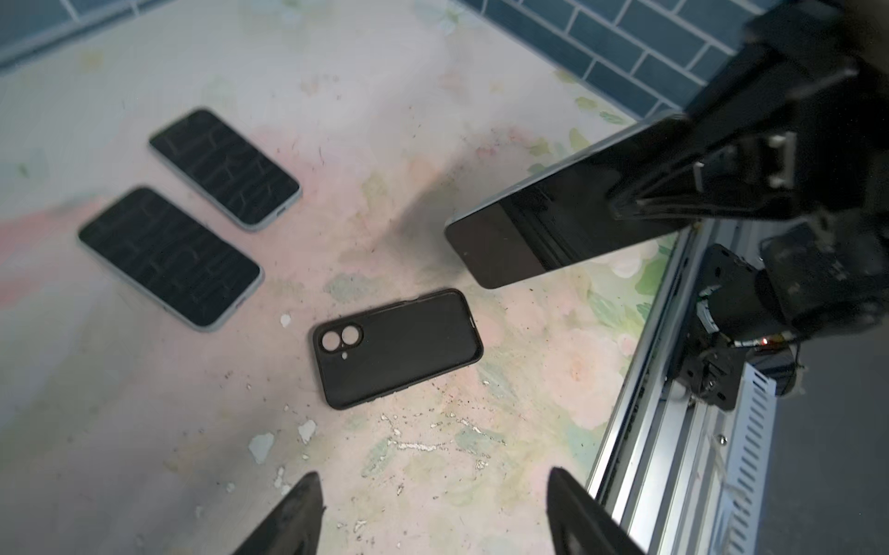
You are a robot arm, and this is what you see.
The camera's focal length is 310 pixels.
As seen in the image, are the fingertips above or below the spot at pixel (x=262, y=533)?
above
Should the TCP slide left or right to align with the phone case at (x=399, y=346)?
left
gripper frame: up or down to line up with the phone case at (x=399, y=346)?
down
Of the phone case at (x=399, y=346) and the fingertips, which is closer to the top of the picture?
the phone case at (x=399, y=346)
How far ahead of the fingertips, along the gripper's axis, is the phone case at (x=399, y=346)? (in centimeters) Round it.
roughly 19 centimetres
